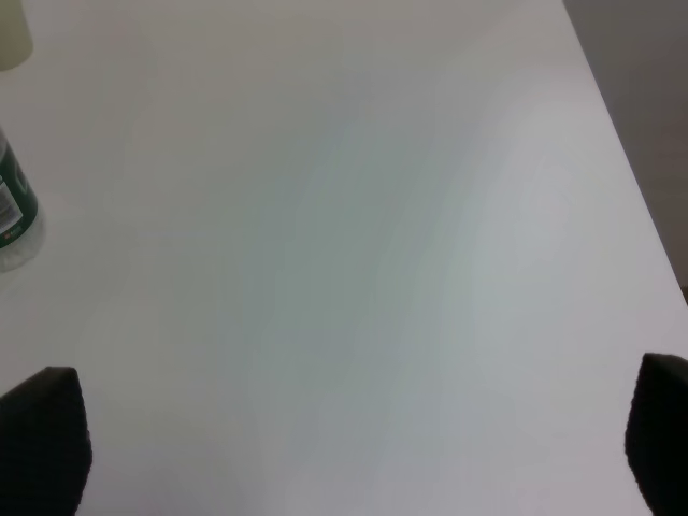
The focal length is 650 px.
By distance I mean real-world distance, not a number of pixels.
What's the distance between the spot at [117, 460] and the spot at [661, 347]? 321 mm.
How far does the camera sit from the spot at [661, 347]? 400 mm.
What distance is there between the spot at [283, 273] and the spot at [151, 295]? 82 mm.
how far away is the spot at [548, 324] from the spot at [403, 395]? 107 mm.
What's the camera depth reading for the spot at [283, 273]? 415 mm.
